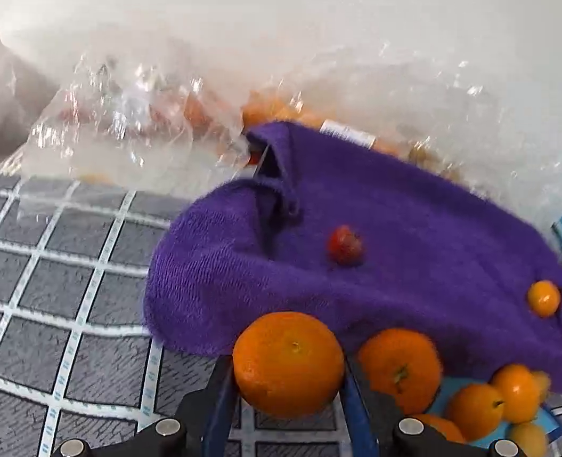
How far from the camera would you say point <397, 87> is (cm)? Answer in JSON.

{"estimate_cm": 36.4}

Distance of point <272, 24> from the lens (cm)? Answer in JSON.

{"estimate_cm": 35.3}

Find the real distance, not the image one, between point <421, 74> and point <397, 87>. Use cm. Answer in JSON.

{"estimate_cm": 4.4}

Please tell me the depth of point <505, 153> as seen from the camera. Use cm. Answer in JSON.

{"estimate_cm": 36.4}

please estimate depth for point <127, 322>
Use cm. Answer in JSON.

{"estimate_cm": 13.7}

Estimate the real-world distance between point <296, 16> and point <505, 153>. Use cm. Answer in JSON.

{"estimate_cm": 32.2}

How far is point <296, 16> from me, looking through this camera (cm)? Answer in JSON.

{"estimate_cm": 34.7}

